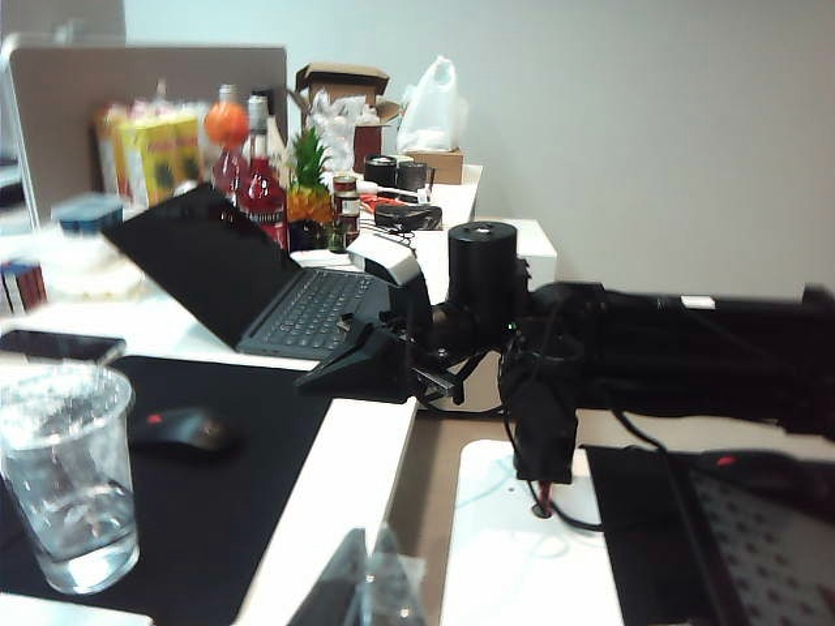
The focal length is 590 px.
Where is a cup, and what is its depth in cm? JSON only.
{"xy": [65, 463], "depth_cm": 39.0}
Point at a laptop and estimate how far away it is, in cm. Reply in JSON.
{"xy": [268, 305], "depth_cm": 88.7}
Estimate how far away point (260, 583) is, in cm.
45.8
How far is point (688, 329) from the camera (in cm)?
50.2
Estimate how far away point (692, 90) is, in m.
2.098
